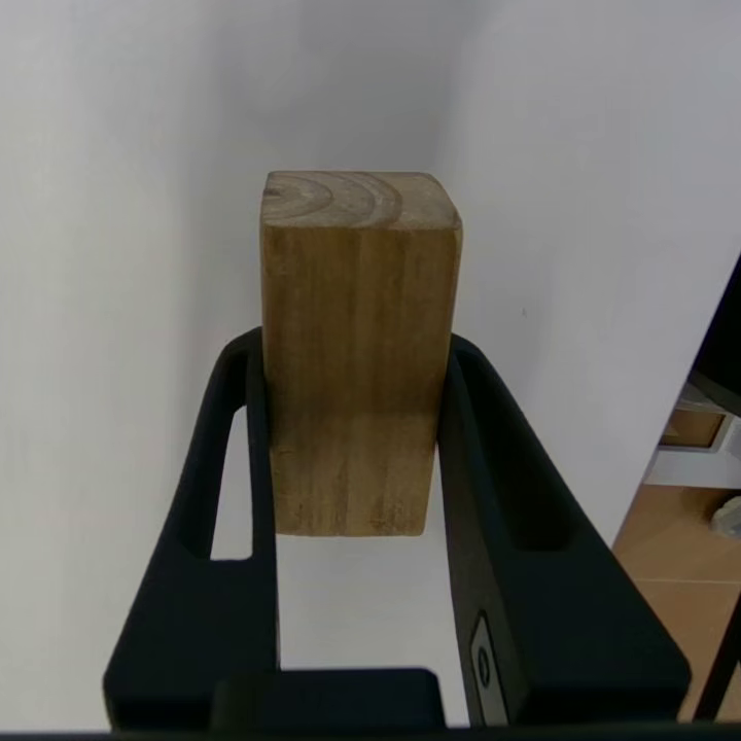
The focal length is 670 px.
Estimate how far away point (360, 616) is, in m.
0.25
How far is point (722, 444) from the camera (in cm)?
114.1
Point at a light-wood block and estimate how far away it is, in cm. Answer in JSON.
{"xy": [358, 227], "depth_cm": 9.2}
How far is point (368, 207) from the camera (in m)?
0.10
